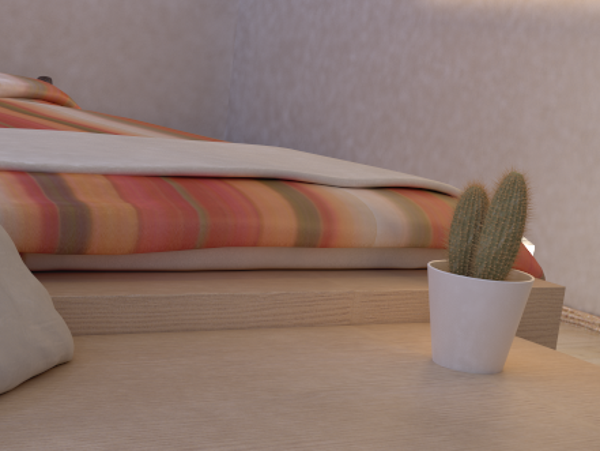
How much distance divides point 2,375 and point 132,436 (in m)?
0.16

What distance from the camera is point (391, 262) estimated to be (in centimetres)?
204

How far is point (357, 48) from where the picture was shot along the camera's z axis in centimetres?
448

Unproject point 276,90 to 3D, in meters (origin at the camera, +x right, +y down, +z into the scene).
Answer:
(-0.10, -0.54, 4.90)

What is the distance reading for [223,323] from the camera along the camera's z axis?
1700mm

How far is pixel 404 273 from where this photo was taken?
204cm

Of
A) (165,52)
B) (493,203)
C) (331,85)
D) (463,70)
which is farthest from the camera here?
(165,52)

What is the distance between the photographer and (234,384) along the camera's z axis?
1429 mm

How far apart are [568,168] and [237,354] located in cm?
229

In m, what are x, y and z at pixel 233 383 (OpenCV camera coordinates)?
(-0.08, 0.19, 1.43)

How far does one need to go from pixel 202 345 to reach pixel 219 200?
288 mm

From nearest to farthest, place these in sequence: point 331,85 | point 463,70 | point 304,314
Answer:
point 304,314
point 463,70
point 331,85

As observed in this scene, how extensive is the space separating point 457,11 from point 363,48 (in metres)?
0.49

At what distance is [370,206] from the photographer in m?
1.98

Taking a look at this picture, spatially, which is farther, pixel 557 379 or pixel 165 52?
pixel 165 52

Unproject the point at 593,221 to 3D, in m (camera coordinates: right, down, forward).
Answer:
(0.85, -0.01, 3.57)

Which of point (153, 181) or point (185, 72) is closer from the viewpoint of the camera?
point (153, 181)

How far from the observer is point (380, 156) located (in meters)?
4.36

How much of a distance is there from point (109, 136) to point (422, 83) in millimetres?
2125

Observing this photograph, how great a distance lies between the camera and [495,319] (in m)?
1.61

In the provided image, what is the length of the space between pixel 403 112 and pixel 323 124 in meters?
0.47

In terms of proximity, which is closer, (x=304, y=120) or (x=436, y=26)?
(x=436, y=26)

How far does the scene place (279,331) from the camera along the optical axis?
173 centimetres
